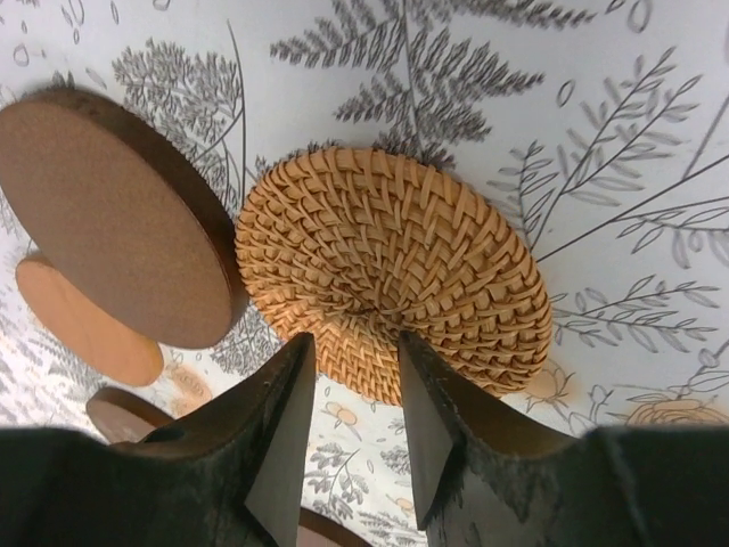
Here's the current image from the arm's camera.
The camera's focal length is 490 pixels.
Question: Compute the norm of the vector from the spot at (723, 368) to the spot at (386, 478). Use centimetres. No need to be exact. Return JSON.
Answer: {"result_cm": 15}

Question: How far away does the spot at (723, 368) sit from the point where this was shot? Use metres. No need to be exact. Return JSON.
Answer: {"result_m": 0.12}

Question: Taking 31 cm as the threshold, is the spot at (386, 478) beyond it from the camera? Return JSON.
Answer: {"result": false}

